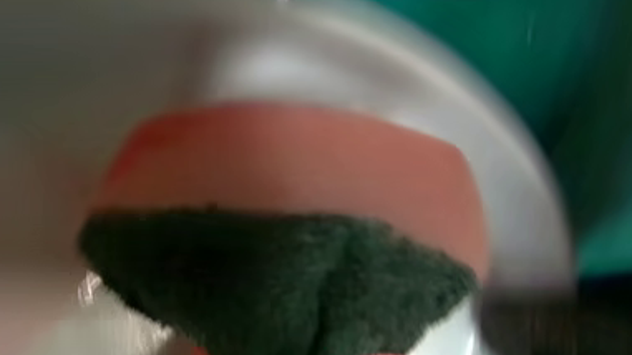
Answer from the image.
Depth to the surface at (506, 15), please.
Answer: 0.108 meters
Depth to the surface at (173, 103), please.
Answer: 0.091 meters
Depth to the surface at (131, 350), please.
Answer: 0.108 meters
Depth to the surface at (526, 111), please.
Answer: 0.119 meters
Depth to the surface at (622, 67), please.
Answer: 0.122 meters
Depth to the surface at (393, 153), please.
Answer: 0.103 meters
